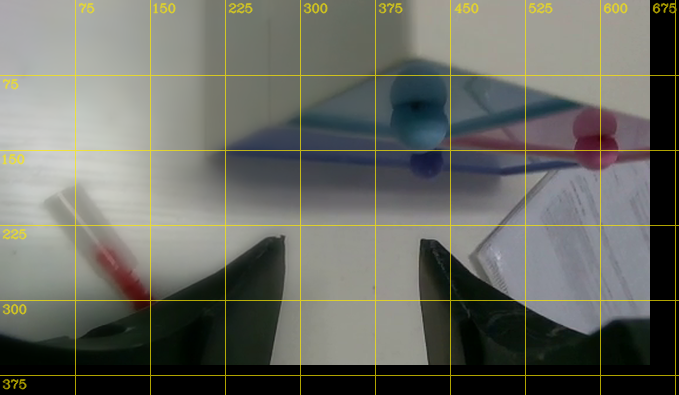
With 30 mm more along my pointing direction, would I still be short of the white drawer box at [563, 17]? yes
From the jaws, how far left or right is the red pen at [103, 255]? left by 110 mm
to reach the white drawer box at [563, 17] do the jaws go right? yes
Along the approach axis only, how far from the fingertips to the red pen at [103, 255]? approximately 25 mm
